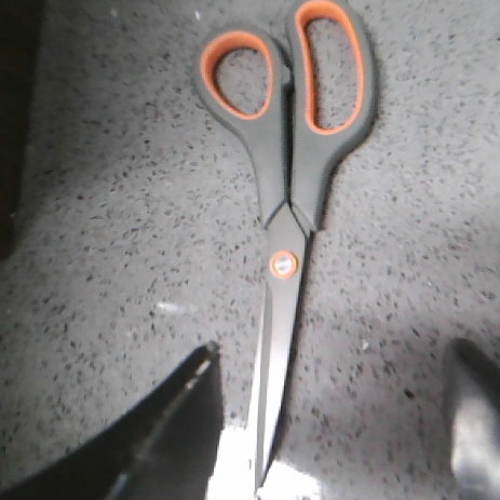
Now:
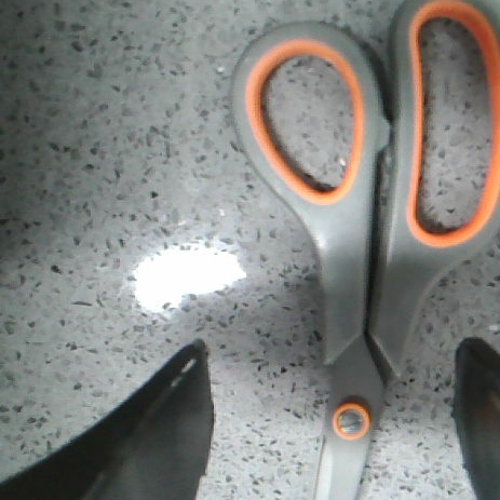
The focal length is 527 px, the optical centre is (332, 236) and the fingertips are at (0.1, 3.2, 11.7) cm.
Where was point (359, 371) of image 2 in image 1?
[285, 227]
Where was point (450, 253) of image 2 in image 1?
[338, 137]
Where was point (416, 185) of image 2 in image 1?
[311, 102]
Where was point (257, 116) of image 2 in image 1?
[209, 79]
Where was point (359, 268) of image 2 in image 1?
[278, 157]
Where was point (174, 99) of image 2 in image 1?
[160, 85]
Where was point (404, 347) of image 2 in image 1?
[315, 206]
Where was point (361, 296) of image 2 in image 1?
[281, 176]
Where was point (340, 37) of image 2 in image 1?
[255, 28]
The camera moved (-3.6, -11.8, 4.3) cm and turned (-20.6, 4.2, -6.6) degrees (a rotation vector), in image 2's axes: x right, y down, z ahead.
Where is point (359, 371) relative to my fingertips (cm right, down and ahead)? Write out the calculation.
Same point in image 1: (285, 227)
Lens distortion: small
With the camera's turn undone = (285, 227) rotated by (20.6, -4.2, 6.6) degrees = (253, 18)
Disparity in y = 18 - 371 = -353 px
Pixels from centre = 18 - 236 = -218 px
Depth = (focal length * move down - pixels from centre * move ahead) / disparity = (527 * (-11.8) - (-218) * 4.3) / (-353) = (-6218.6 - (-937.4)) / (-353) = -5281.2 / (-353) = 15.0 cm
Right of the camera = (x - centre x) * depth / focal length = (359 - 332) * 15.0 / 527 = 0.8 cm
Down from the camera = (y - centre y) * depth / focal length = (371 - 236) * 15.0 / 527 = 3.8 cm
Offset = (right, down, depth) - fingertips = (0.8, 3.8, 15.0) - (0.1, 3.2, 11.7) = (0.7, 0.6, 3.3) cm
Would the fingertips close on that exact spot? no
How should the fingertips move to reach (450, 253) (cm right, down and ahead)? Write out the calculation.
Same point in image 1: (338, 137)
Lens distortion: small
With the camera's turn undone = (338, 137) rotated by (20.6, -4.2, 6.6) degrees = (322, -84)
Disparity in y = -84 - 253 = -337 px
Pixels from centre = -84 - 236 = -320 px
Depth = (focal length * move down - pixels from centre * move ahead) / disparity = (527 * (-11.8) - (-320) * 4.3) / (-337) = (-6218.6 - (-1376)) / (-337) = -4842.6 / (-337) = 14.4 cm
Right of the camera = (x - centre x) * depth / focal length = (450 - 332) * 14.4 / 527 = 3.2 cm
Down from the camera = (y - centre y) * depth / focal length = (253 - 236) * 14.4 / 527 = 0.5 cm
Offset = (right, down, depth) - fingertips = (3.2, 0.5, 14.4) - (0.1, 3.2, 11.7) = (3.1, -2.7, 2.7) cm
Would the fingertips close on that exact spot? no
